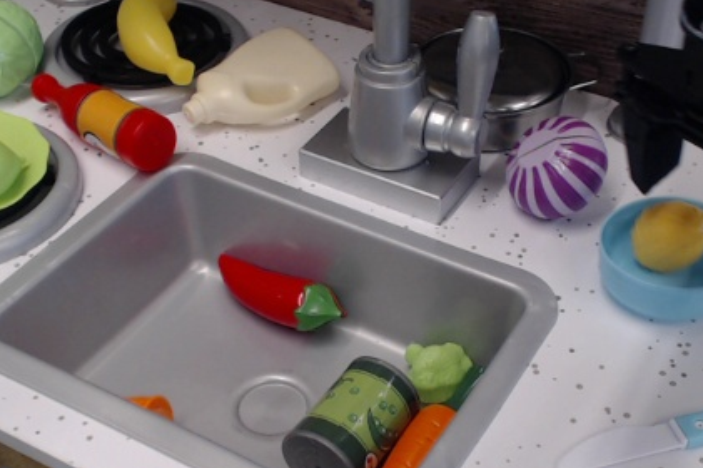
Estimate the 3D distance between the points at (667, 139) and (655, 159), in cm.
1.0
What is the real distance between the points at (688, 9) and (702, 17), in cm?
0.7
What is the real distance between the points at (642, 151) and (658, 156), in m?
0.017
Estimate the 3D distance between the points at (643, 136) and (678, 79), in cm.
3.2
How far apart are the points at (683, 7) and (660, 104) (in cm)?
6.4
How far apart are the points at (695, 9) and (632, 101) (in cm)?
6.6
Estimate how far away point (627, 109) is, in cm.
45.2
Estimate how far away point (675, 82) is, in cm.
43.1
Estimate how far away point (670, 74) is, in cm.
43.4
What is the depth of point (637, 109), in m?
0.448
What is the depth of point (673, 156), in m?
0.488
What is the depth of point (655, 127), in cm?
45.1
